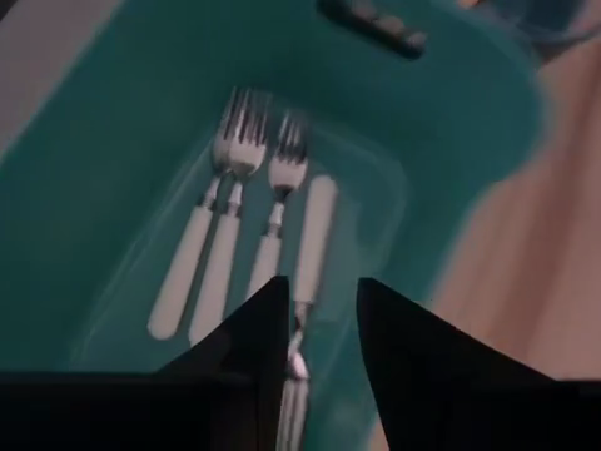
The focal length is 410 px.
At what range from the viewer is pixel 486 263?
27.5 centimetres

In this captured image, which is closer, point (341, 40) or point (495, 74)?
point (495, 74)

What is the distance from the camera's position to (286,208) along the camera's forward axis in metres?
0.271

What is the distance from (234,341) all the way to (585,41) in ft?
1.249

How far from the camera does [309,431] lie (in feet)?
0.756

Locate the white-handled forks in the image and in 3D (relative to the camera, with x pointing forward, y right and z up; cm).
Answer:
[223,243], at (25.6, -4.9, -1.2)

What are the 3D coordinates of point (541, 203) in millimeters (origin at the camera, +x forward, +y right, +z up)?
(287, 170, 15)

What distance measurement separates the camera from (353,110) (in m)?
0.260

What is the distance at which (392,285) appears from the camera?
23.6 centimetres

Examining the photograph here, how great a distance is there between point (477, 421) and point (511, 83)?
0.559 ft

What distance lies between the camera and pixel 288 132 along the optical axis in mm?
272

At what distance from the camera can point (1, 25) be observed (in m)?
0.295

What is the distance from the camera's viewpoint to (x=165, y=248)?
0.257 m

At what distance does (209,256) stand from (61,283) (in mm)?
83

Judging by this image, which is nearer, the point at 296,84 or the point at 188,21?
the point at 188,21

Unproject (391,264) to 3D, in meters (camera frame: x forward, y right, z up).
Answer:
(0.254, 0.056, -0.025)

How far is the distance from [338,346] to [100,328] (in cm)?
14.6

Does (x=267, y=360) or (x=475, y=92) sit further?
(x=475, y=92)
